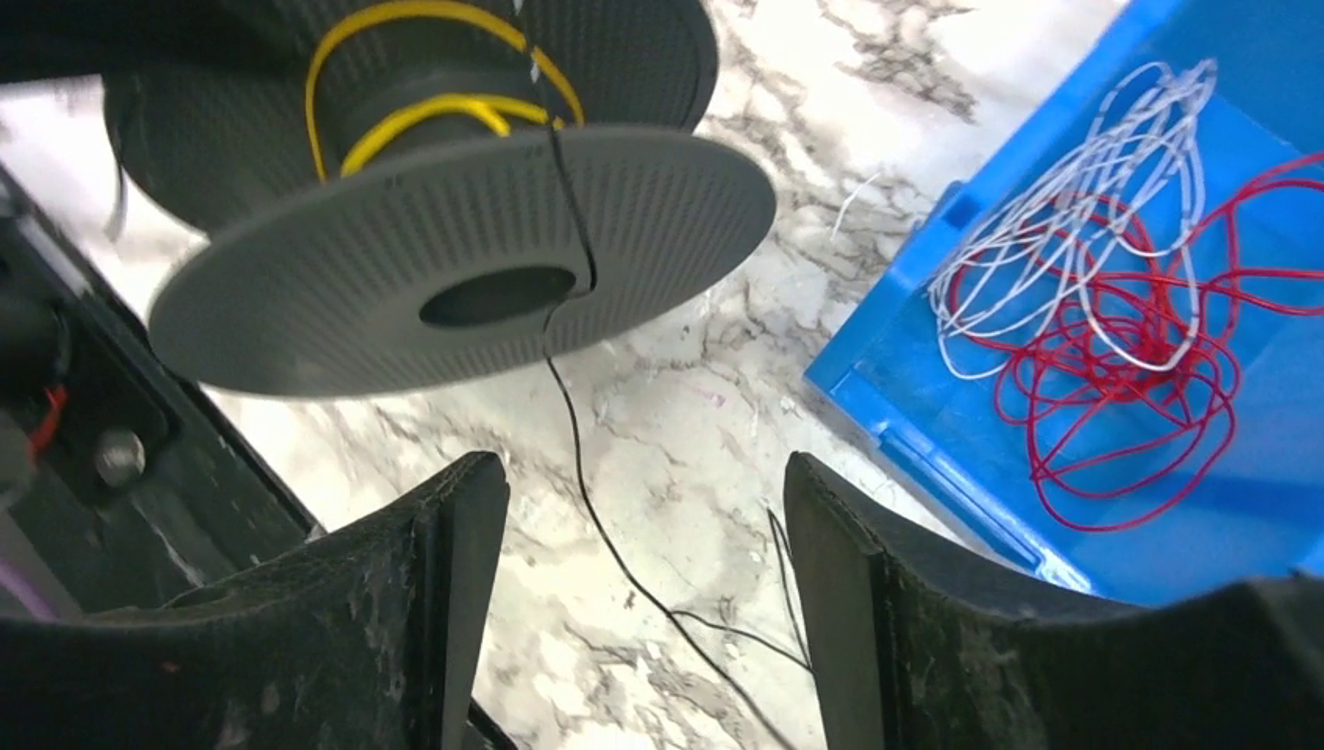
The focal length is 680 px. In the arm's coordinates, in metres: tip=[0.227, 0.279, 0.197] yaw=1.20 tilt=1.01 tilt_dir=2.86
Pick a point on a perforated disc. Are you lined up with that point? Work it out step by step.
Perforated disc: at (305, 311)
Spot straight below the gripper: (714, 466)
Error right in the image ~ -0.090 m
Error up in the image ~ 0.040 m
Image right, in the arm's axes = (cos(yaw), sin(yaw)) = (cos(1.20), sin(1.20)) = (0.362, 0.932)
Image up, in the arm's axes = (-sin(yaw), cos(yaw)) = (-0.932, 0.362)
Move = error right * image right + error up * image up = -0.090 * (0.362, 0.932) + 0.040 * (-0.932, 0.362) = (-0.070, -0.069) m
Target = tip + move = (0.227, 0.279) + (-0.070, -0.069) = (0.157, 0.210) m
Distance to move = sqrt((-0.070)**2 + (-0.069)**2) = 0.098 m
Lined up (within 0.02 m)? 0.098 >= 0.02, so no
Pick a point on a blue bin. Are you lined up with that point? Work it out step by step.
Blue bin: at (1243, 530)
Spot straight below the gripper: (714, 466)
Error right in the image ~ 0.179 m
Error up in the image ~ -0.024 m
Image right, in the arm's axes = (cos(yaw), sin(yaw)) = (cos(1.20), sin(1.20)) = (0.362, 0.932)
Image up, in the arm's axes = (-sin(yaw), cos(yaw)) = (-0.932, 0.362)
Move = error right * image right + error up * image up = 0.179 * (0.362, 0.932) + (-0.024) * (-0.932, 0.362) = (0.087, 0.158) m
Target = tip + move = (0.227, 0.279) + (0.087, 0.158) = (0.314, 0.437) m
Distance to move = sqrt(0.087**2 + 0.158**2) = 0.180 m
Lined up (within 0.02 m)? 0.180 >= 0.02, so no
